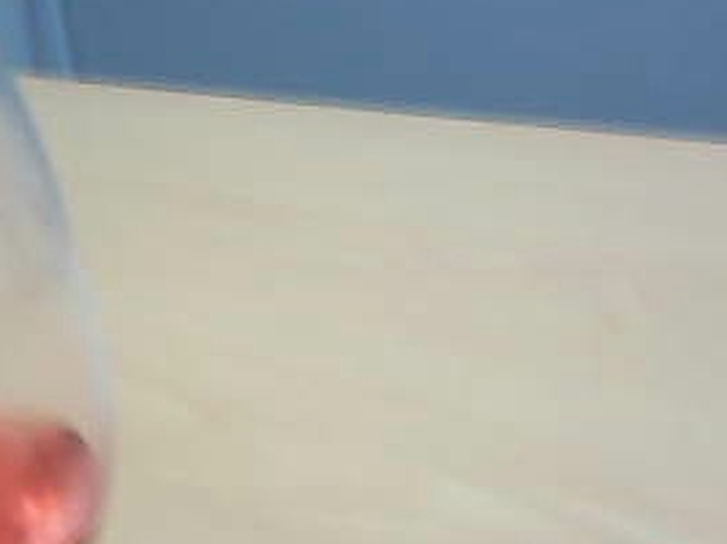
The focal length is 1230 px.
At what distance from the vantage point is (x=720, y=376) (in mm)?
473

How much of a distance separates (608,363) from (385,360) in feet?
0.276

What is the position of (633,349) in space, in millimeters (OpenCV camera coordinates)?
(102, 30, 497)

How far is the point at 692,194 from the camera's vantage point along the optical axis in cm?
63.8

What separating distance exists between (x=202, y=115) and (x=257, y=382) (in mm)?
392

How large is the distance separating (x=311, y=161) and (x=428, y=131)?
80mm

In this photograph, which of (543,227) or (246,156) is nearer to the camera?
(543,227)

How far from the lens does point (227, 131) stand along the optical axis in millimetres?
809

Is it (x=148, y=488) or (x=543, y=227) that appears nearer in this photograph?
(x=148, y=488)

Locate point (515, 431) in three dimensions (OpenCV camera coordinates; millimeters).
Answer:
(53, 56, 448)

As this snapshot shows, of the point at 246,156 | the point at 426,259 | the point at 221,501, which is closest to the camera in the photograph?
the point at 221,501

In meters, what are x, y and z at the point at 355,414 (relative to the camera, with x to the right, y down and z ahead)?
(-0.003, 0.053, 0.465)

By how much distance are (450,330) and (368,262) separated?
0.270ft

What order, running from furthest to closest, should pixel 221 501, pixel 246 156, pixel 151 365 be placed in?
pixel 246 156 > pixel 151 365 > pixel 221 501

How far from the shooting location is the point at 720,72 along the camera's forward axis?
1.923m

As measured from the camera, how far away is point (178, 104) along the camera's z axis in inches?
34.51

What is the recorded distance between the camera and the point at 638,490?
1.346 ft

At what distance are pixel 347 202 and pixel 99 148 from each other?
21.9 cm

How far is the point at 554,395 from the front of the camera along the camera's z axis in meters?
0.468

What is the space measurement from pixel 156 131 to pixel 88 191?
11.2 centimetres

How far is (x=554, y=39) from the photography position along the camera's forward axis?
2.010 m

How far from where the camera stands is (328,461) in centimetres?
43.7

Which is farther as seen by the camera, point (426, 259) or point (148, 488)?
point (426, 259)
